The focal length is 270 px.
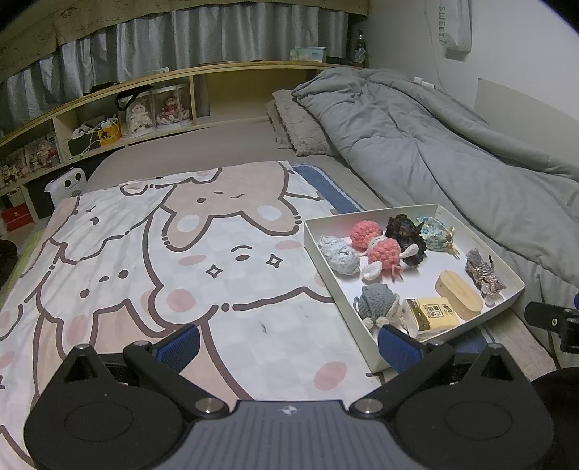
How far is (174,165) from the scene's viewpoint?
2.596 feet

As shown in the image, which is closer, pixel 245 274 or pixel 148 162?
pixel 245 274

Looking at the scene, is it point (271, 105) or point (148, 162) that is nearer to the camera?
point (148, 162)

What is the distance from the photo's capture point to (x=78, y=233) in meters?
0.484

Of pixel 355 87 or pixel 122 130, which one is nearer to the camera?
pixel 355 87

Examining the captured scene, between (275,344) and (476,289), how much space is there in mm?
352

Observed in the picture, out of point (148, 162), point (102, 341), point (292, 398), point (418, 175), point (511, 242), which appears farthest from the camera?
point (148, 162)

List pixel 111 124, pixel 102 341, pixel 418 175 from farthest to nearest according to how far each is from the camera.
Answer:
pixel 111 124 > pixel 418 175 > pixel 102 341

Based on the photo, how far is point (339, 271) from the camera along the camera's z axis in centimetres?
40.6

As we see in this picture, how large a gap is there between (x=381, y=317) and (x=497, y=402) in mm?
275

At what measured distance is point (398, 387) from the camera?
6.7 centimetres

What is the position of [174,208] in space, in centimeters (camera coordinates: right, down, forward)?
(-26.5, -13.0, 56.9)

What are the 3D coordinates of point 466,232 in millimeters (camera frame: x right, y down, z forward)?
(351, -65, 454)

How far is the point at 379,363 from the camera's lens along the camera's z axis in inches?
10.98

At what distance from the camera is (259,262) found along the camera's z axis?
44.7 cm

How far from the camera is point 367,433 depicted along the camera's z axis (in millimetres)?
50

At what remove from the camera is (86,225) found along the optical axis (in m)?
0.509

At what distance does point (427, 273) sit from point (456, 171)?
278 mm

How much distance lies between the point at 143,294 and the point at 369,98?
0.947 metres

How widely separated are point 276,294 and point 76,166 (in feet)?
4.210

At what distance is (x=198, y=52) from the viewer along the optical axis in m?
1.042

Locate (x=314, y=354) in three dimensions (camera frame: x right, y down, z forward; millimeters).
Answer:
(29, 110, 315)

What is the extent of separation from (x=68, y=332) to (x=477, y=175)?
0.822 meters
